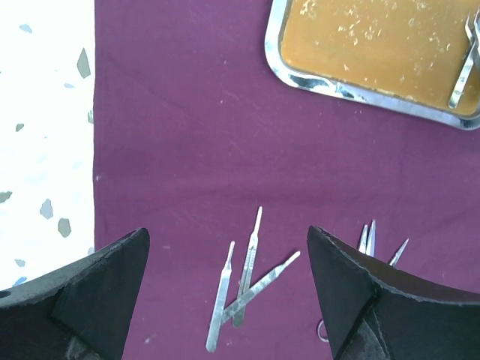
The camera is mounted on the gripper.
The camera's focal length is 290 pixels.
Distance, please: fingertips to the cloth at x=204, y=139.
The gap between the jaw tips and the cloth at x=204, y=139 is about 0.152 m.
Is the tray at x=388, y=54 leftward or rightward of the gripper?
To line up with the tray at x=388, y=54, the gripper must shift right.
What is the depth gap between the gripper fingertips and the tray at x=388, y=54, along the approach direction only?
Projected onto the approach axis, the distance from the fingertips to the tray at x=388, y=54 comes to 0.208 m.
